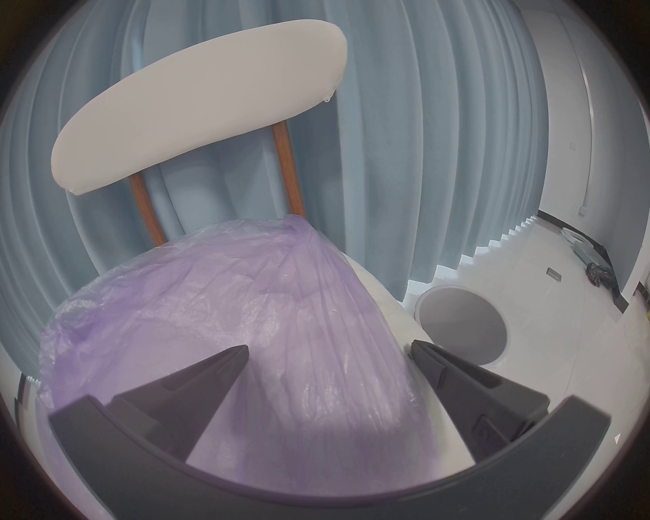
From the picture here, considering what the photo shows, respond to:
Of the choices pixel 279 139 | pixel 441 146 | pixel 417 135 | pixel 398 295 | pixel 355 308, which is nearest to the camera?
pixel 355 308

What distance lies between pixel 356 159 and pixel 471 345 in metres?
0.569

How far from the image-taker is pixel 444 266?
0.802 m

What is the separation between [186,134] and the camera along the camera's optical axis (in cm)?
19.7

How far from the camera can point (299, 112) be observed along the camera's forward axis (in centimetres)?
20.8

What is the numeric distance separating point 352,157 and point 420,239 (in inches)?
16.66

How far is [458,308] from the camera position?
396 mm

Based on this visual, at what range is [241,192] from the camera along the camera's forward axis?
1.223 feet

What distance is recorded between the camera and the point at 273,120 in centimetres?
21.9

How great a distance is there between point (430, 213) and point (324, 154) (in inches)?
16.90

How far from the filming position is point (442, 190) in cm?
48.2

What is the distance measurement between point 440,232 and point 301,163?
526mm

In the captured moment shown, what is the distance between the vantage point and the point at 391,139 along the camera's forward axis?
0.366 metres

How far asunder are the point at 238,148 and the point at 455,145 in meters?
0.588

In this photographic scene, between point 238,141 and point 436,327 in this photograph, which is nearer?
point 238,141

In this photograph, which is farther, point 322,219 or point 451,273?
point 451,273

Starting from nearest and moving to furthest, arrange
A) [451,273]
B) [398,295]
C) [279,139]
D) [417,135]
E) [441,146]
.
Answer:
1. [279,139]
2. [417,135]
3. [441,146]
4. [398,295]
5. [451,273]

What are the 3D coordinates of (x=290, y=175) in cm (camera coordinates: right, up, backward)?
(-6.3, 15.9, -30.1)

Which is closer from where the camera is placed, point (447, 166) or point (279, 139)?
point (279, 139)

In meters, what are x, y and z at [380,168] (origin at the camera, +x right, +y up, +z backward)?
(0.146, 0.246, -0.421)

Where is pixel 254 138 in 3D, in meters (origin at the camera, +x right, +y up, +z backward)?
(-0.131, 0.228, -0.271)

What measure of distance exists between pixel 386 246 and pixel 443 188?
0.894 ft

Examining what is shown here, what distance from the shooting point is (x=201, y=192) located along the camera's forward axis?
12.55 inches
